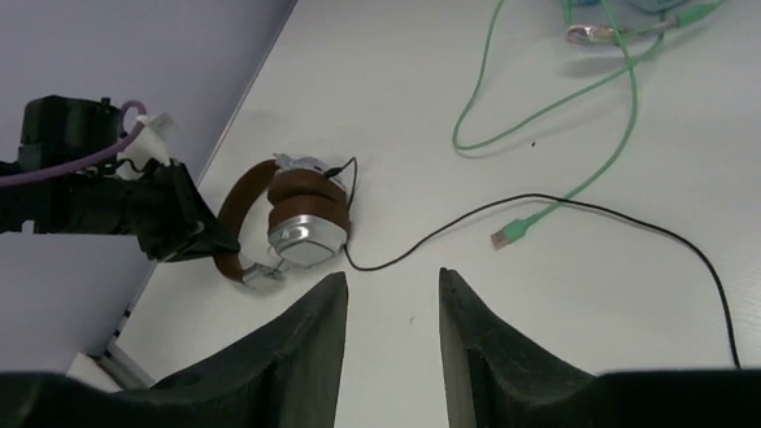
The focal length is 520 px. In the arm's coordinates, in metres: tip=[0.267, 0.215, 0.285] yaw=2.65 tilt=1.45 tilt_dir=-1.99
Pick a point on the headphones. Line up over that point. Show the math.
Headphones: pixel (308, 232)
Going straight down, the gripper lands at: (614, 419)
Gap right in the picture ≈ -0.226 m
Gap up in the picture ≈ 0.180 m
Picture right, in the arm's axes = (cos(yaw), sin(yaw)) = (cos(2.65), sin(2.65)) = (-0.882, 0.472)
Picture up, in the arm's axes = (-sin(yaw), cos(yaw)) = (-0.472, -0.882)
Move = gap right × picture right + gap up × picture up = -0.226 × (-0.882, 0.472) + 0.180 × (-0.472, -0.882) = (0.114, -0.265) m
Goal = tip + move = (0.267, 0.215) + (0.114, -0.265) = (0.381, -0.050) m
Distance to move = √(0.114² + (-0.265)²) = 0.288 m
Lined up before the move (within 0.02 m)? 0.288 ≥ 0.02, so no
